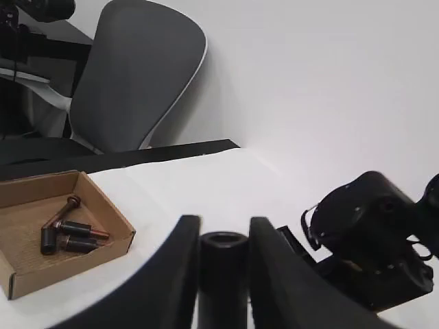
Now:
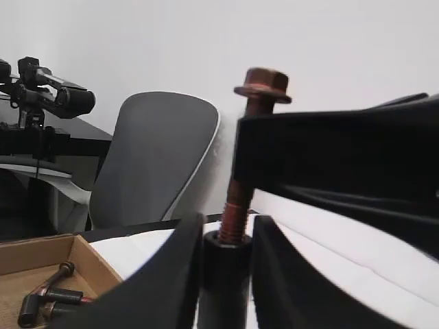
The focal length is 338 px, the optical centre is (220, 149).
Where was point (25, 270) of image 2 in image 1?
[36, 201]
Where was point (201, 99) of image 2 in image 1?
[188, 18]
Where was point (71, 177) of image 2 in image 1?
[50, 82]
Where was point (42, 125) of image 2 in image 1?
[16, 23]
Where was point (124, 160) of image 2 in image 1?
[106, 72]
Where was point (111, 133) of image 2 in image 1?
[91, 37]
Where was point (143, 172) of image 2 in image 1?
[126, 88]
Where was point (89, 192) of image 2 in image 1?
[69, 99]
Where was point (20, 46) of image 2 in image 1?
out of view
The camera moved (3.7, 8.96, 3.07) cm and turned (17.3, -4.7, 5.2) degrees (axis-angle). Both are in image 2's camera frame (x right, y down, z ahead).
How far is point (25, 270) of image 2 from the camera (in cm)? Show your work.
In image 1: (36, 201)
Lens distortion: small
Without the rotation = (36, 201) rotated by (-17.3, 4.7, -5.2) degrees = (64, 326)
Disparity in y = 326 − 270 = 56 px
Pixels from centre = 326 − 149 = 177 px
Depth = (focal length × move down − pixels from centre × move ahead) ÷ disparity = (338 × 8.96 − 177 × 3.07) ÷ 56 = (3028.48 − 543.39) ÷ 56 = 2485.09 ÷ 56 = 44.4 cm
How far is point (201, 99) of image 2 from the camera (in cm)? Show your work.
In image 1: (188, 18)
Lens distortion: small
Without the rotation = (188, 18) rotated by (-17.3, 4.7, -5.2) degrees = (211, 128)
Disparity in y = 128 − 99 = 29 px
Pixels from centre = 128 − 149 = -21 px
Depth = (focal length × move down − pixels from centre × move ahead) ÷ disparity = (338 × 8.96 − (-21) × 3.07) ÷ 29 = (3028.48 − (-64.47)) ÷ 29 = 3092.95 ÷ 29 = 106.7 cm
